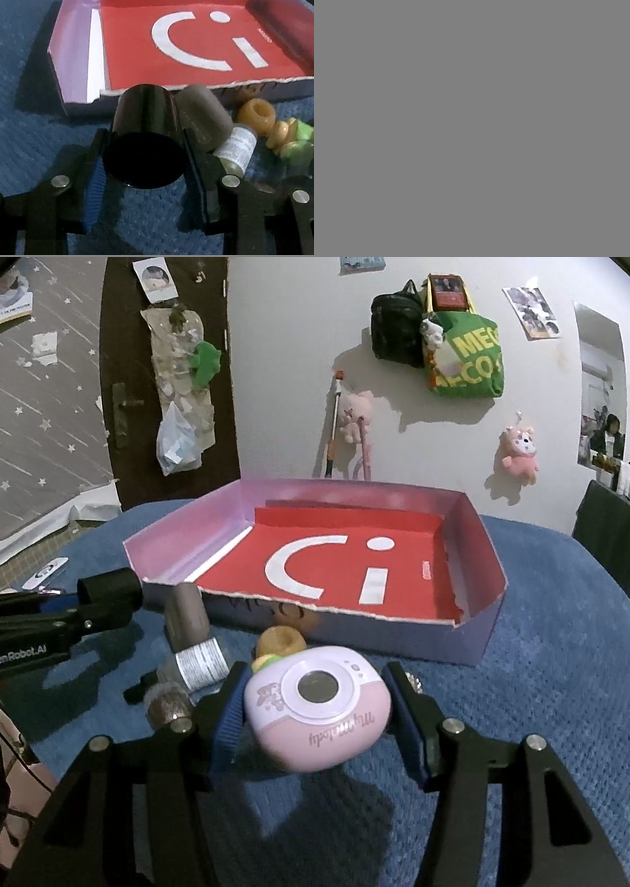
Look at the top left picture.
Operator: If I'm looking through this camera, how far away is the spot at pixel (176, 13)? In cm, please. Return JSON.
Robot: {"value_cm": 32.3}
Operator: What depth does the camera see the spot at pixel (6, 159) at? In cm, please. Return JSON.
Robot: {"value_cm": 16.0}
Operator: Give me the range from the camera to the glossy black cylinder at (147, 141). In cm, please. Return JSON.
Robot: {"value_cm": 9.9}
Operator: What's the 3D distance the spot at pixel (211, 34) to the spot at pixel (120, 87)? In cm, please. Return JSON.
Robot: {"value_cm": 16.0}
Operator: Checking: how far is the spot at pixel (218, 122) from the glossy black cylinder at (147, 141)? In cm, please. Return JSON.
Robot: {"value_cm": 8.2}
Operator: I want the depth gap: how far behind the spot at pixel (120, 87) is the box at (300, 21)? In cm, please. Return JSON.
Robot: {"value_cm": 5.4}
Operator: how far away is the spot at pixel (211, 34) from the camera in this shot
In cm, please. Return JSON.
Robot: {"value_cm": 30.0}
